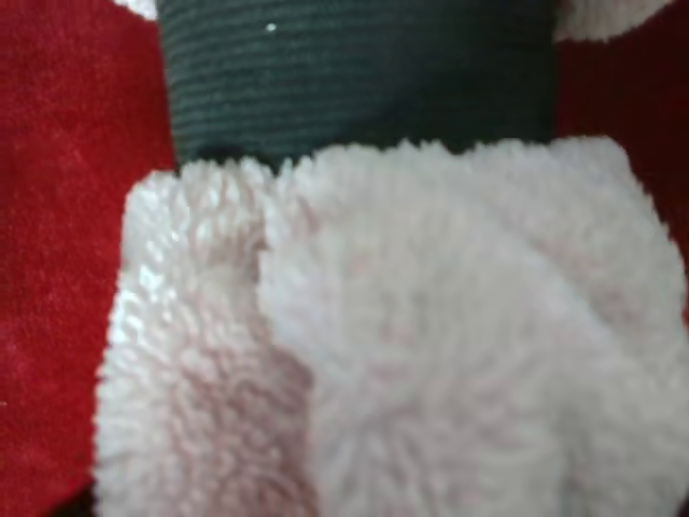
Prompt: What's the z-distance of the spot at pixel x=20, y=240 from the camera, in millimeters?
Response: Roughly 173mm.

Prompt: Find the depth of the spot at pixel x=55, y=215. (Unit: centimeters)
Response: About 16.9cm from the camera.

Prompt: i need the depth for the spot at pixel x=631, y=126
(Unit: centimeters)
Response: Roughly 13.7cm.

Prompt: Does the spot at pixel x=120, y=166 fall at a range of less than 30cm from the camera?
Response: yes

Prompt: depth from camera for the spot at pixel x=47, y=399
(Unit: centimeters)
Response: Its depth is about 17.6cm.

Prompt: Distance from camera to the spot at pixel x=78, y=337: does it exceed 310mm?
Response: no

